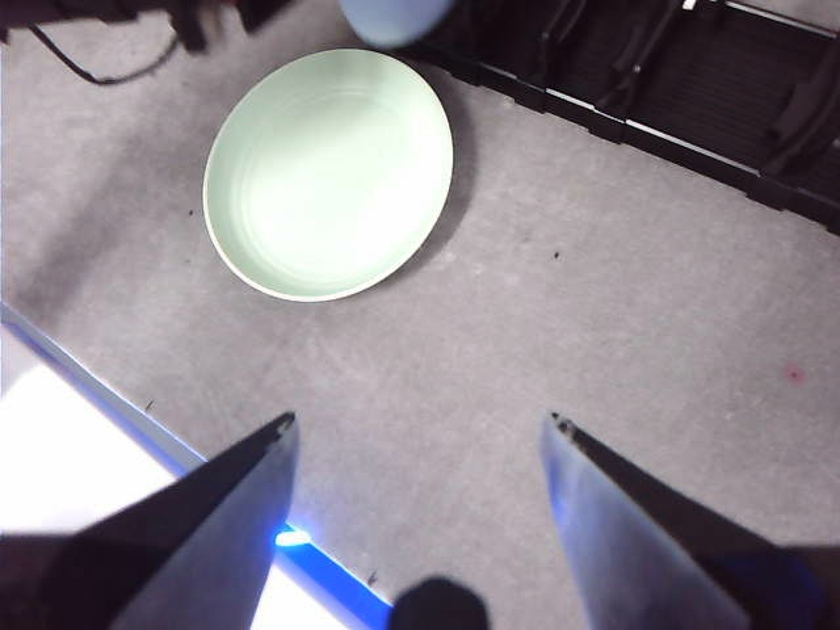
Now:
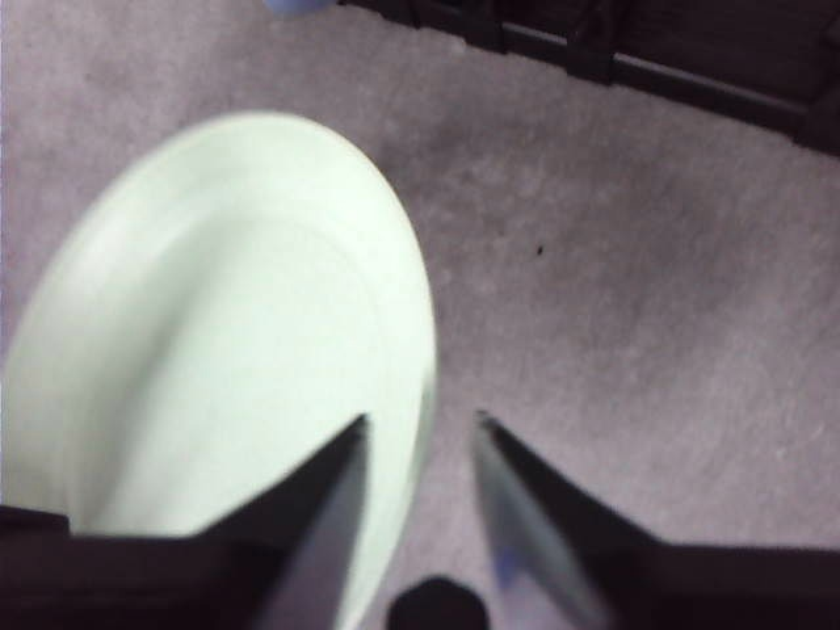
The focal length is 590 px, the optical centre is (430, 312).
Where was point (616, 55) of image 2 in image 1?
[628, 121]
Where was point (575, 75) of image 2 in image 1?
[595, 134]
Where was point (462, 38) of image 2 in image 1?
[511, 98]
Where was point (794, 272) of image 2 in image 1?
[744, 285]
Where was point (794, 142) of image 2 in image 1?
[748, 197]
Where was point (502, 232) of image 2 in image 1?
[528, 239]
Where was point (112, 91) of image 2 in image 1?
[208, 98]
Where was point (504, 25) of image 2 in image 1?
[548, 91]
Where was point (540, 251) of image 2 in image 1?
[556, 255]
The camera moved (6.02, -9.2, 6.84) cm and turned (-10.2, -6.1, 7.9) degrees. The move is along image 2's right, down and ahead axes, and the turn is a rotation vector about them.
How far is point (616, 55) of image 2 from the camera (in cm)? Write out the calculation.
In image 1: (628, 121)
Lens distortion: small
Corrected for the turn = (628, 121) rotated by (10.2, 6.1, -7.9) degrees = (681, -49)
Parallax in y = -49 - 55 = -104 px
Pixels from centre = -49 - 312 = -361 px
Depth = (focal length * move down - pixels from centre * move ahead) / parallax = (590 * (-9.2) - (-361) * 6.84) / (-104) = (-5428 - (-2469.24)) / (-104) = -2958.76 / (-104) = 28.4 cm
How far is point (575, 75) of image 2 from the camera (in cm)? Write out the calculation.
In image 1: (595, 134)
Lens distortion: small
Corrected for the turn = (595, 134) rotated by (10.2, 6.1, -7.9) degrees = (644, -26)
Parallax in y = -26 - 75 = -101 px
Pixels from centre = -26 - 312 = -338 px
Depth = (focal length * move down - pixels from centre * move ahead) / parallax = (590 * (-9.2) - (-338) * 6.84) / (-101) = (-5428 - (-2311.92)) / (-101) = -3116.08 / (-101) = 30.9 cm
